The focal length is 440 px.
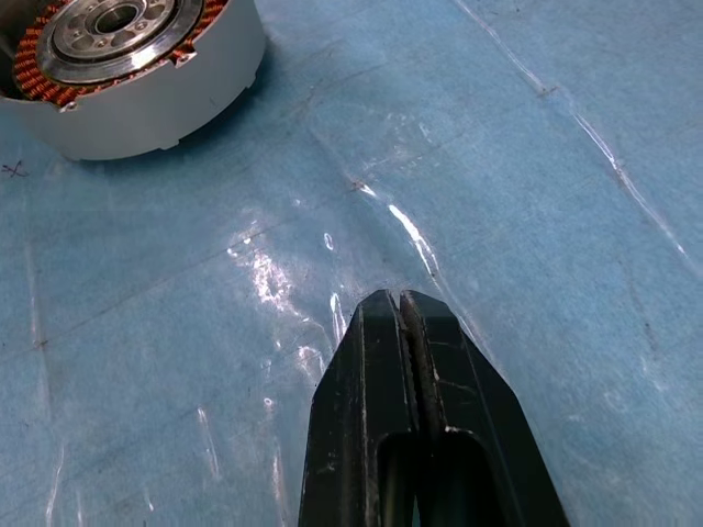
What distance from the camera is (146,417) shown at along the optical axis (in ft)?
0.376

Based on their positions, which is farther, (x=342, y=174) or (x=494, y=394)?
(x=342, y=174)

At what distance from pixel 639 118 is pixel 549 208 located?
0.047 meters

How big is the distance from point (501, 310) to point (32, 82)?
0.545ft

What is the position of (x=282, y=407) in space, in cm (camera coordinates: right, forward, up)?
(-1.6, 11.1, -3.6)

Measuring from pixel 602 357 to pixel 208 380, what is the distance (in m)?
0.102

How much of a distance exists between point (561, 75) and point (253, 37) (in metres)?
0.108

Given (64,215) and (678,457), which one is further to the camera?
(64,215)

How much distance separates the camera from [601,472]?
0.312ft

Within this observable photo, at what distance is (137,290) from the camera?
133 millimetres

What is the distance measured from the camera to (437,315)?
0.259ft

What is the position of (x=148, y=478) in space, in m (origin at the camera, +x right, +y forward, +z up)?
(-0.050, 0.108, -0.053)

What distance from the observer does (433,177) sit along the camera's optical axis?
0.137 meters

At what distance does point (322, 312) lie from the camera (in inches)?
4.78

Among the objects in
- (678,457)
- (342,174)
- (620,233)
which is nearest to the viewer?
(678,457)

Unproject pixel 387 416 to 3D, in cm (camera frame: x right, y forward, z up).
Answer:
(0.6, 6.0, -2.1)

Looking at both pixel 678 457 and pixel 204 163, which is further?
pixel 204 163

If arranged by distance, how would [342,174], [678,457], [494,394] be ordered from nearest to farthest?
[494,394], [678,457], [342,174]

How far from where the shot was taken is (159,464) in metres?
0.109

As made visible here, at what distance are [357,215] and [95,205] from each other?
9.4 centimetres

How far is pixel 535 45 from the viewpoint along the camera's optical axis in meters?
0.158

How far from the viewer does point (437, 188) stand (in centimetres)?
13.5

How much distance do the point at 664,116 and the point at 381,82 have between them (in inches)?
3.68
